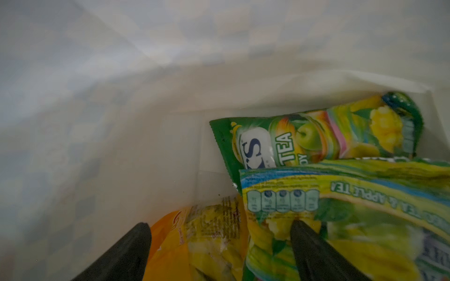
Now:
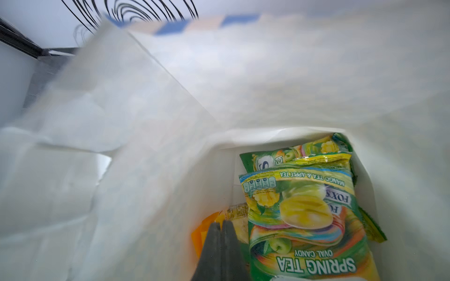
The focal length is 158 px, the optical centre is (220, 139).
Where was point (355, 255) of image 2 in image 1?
out of view
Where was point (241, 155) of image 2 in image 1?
[212, 123]
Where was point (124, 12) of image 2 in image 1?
out of view
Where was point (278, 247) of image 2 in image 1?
out of view
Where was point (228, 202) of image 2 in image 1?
[191, 196]
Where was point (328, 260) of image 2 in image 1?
out of view
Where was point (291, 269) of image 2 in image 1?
out of view
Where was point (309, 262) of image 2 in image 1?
out of view
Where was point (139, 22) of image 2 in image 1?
out of view
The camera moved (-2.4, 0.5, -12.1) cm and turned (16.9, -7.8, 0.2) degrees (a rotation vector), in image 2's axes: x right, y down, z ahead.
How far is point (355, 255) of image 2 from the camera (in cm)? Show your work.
Match in image 1: out of view, so can't triangulate
Depth by eye ≈ 15.2 cm
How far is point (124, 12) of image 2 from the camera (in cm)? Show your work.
Match in image 1: out of view, so can't triangulate
Depth by eye ≈ 34.6 cm
